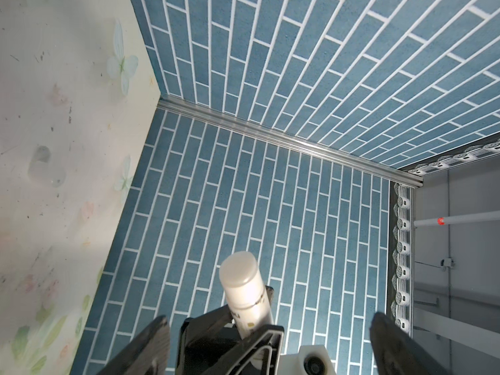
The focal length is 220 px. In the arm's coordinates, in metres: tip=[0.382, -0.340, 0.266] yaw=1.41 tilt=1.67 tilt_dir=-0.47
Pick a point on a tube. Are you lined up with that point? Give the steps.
Tube: at (243, 287)
Where the gripper would land if lowered vertically: left of the picture
Error right in the picture: about -0.023 m, ignoring height (the point only appears right of the landing spot because of the viewpoint)
Error up in the picture: about -0.023 m
Picture right, in the arm's axes = (cos(yaw), sin(yaw)) = (cos(1.41), sin(1.41)) = (0.160, 0.987)
Picture up, in the arm's axes = (-sin(yaw), cos(yaw)) = (-0.987, 0.160)
Move = error right * picture right + error up * picture up = -0.023 * (0.160, 0.987) + (-0.023) * (-0.987, 0.160) = (0.019, -0.026) m
New position = tip + move = (0.382, -0.340) + (0.019, -0.026) = (0.401, -0.366) m
Distance to move = sqrt(0.019^2 + (-0.026)^2) = 0.032 m
Lined up (within 0.02 m)? 0.032 >= 0.02, so no
